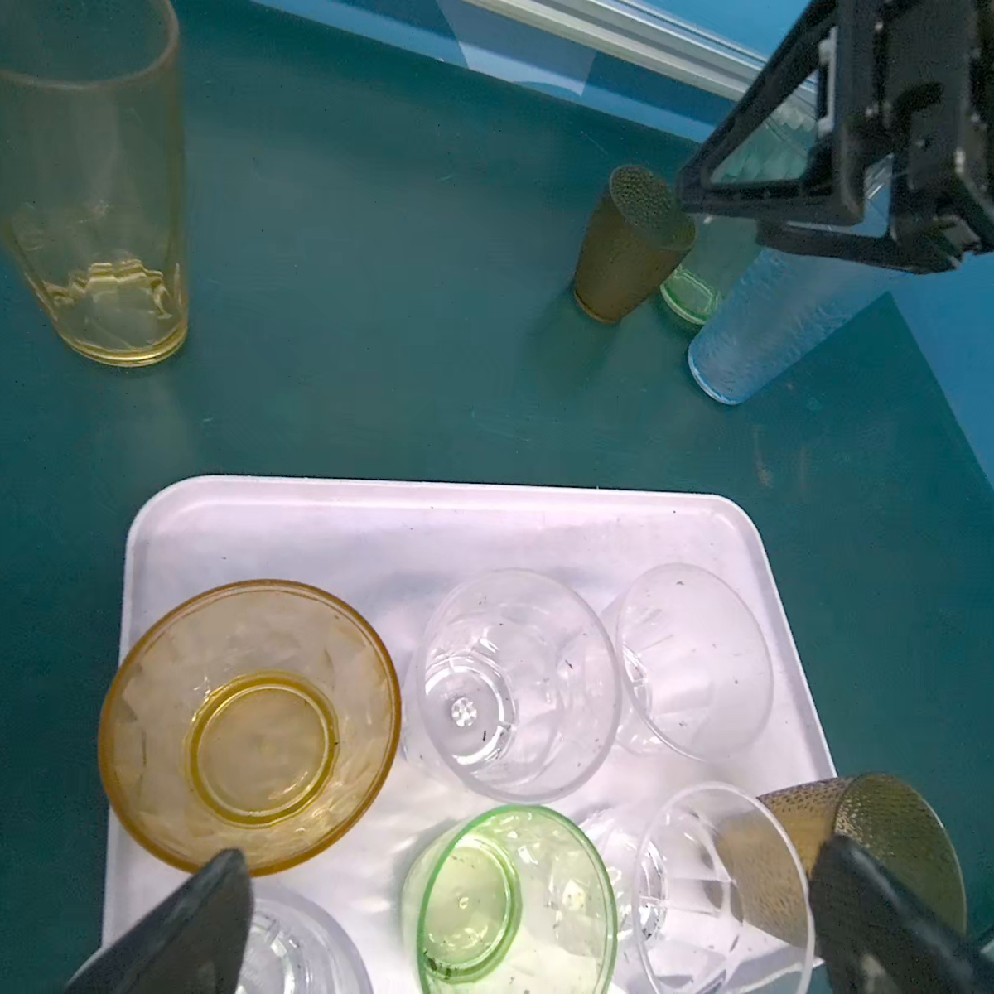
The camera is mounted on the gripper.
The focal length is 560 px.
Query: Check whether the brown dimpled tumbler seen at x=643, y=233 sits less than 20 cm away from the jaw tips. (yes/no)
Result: no
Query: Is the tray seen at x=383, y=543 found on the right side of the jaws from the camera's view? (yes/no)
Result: no
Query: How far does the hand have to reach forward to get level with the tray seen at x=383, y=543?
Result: 20.0 cm
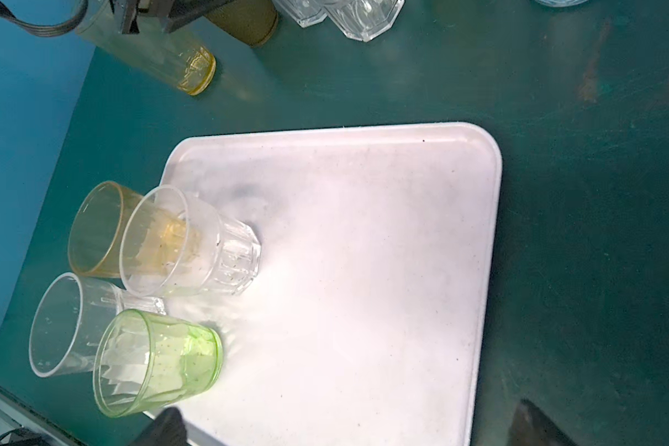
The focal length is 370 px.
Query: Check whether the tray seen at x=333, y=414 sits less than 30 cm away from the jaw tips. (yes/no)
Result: yes
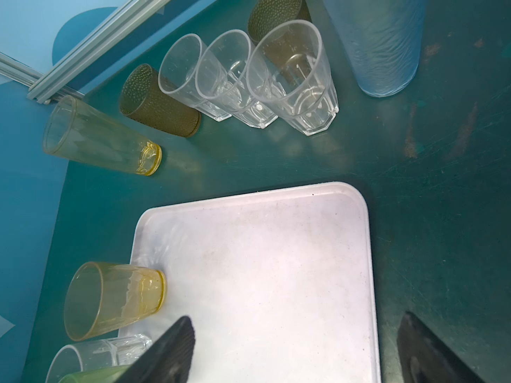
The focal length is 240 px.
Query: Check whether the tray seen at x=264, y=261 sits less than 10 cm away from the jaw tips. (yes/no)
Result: no
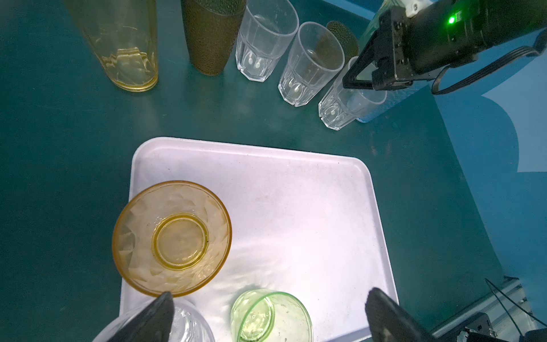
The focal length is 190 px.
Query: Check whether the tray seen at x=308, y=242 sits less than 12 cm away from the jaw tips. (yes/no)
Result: no
